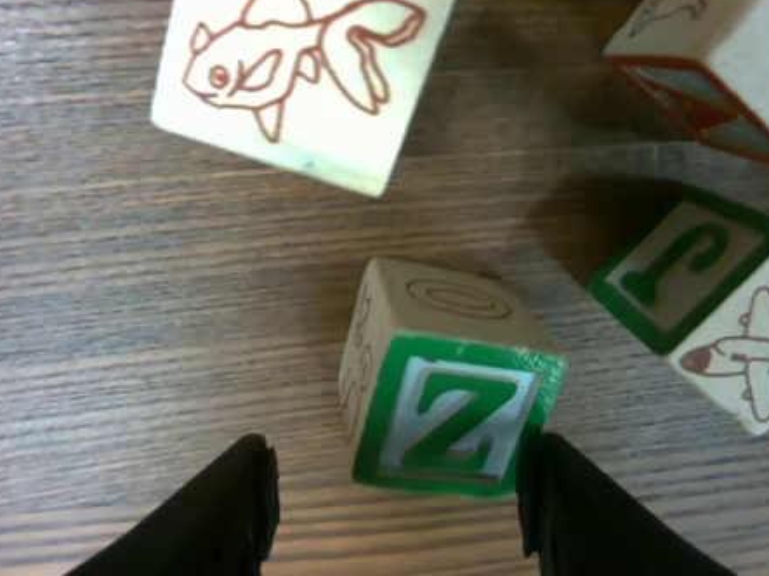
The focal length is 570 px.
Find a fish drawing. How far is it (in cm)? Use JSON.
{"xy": [287, 45], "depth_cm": 6.6}
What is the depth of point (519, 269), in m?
0.117
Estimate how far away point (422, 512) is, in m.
0.140
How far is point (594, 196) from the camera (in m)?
0.114
